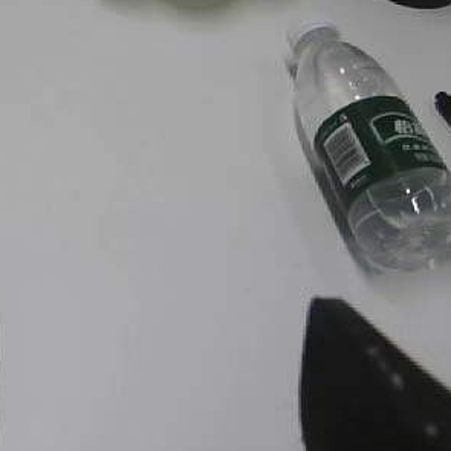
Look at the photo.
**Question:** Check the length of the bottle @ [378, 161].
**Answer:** 16.3 cm

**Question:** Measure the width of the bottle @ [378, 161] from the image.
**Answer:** 7.2 cm

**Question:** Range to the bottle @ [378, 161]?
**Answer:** 39.8 cm

